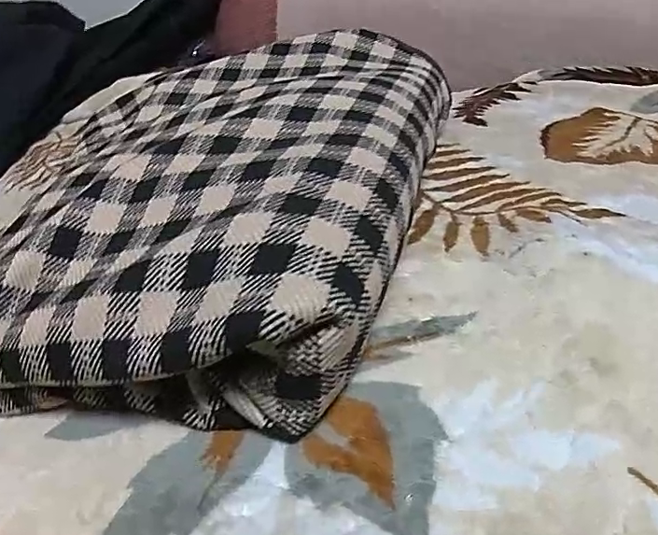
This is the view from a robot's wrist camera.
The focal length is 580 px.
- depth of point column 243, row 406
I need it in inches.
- ~7.2 in
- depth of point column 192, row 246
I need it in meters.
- ~0.188 m
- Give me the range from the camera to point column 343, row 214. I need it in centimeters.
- ~19.4 cm
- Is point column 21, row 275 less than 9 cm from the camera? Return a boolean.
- False
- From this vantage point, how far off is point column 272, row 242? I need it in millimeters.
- ~178 mm
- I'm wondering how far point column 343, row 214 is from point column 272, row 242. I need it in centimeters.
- ~2.9 cm
